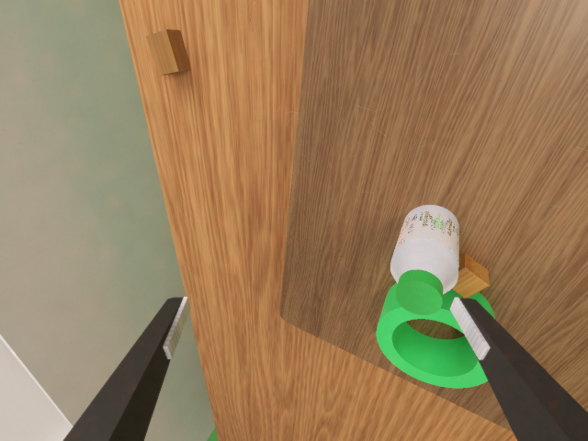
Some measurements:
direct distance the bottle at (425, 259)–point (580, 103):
0.143 m
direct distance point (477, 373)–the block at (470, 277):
0.098 m
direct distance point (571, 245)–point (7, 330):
0.692 m
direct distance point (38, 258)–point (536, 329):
0.644 m
